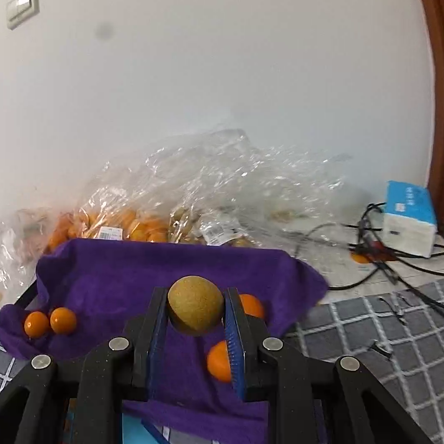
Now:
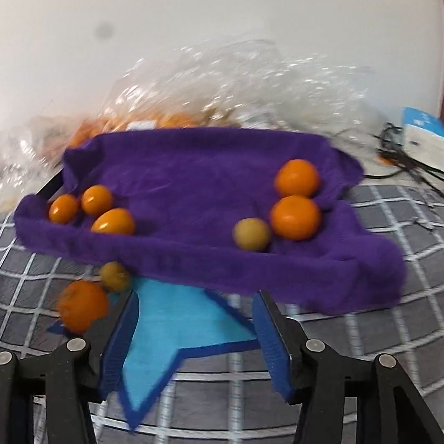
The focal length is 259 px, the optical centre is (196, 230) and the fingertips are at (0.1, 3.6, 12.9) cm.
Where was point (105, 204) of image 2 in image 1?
[70, 325]
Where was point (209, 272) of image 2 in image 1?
[149, 409]
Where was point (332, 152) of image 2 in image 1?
[289, 274]
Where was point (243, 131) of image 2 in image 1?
[202, 248]
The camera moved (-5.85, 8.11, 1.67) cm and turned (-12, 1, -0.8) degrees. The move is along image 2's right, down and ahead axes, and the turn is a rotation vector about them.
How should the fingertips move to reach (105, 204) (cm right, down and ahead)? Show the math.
Match in image 1: (70, 325)
Lens distortion: too large to triangulate
Depth ≈ 25.6 cm
Right of the camera ≈ -9.5 cm
Down from the camera ≈ -2.7 cm
Offset = (right, down, depth) − fingertips = (-9.5, -2.7, 25.6) − (0.1, 3.6, 12.9) = (-9.6, -6.3, 12.7) cm
Between the fingers? no
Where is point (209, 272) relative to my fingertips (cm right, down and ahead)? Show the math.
Match in image 1: (149, 409)
Lens distortion: too large to triangulate
Depth ≈ 18.1 cm
Right of the camera = (x − centre x) × depth / focal length = (209 − 196) × 18.1 / 259 = 0.9 cm
Down from the camera = (y − centre y) × depth / focal length = (272 − 230) × 18.1 / 259 = 2.9 cm
Offset = (right, down, depth) − fingertips = (0.9, 2.9, 18.1) − (0.1, 3.6, 12.9) = (0.8, -0.7, 5.2) cm
Between the fingers? no
